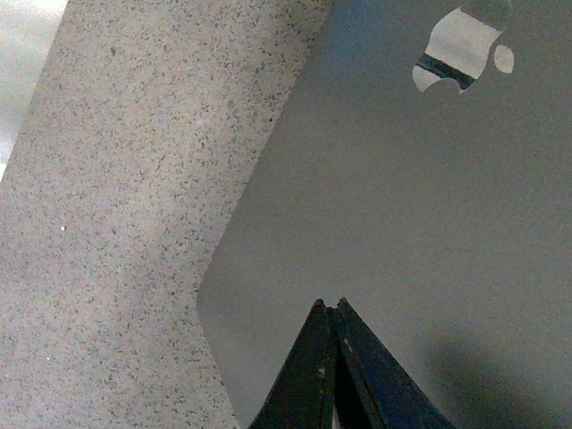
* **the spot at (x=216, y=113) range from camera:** 255 mm.
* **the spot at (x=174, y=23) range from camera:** 280 mm.
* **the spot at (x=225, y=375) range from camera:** 230 mm.
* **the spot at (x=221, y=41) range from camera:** 259 mm.
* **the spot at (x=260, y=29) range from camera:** 246 mm.
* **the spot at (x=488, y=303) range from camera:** 107 mm.
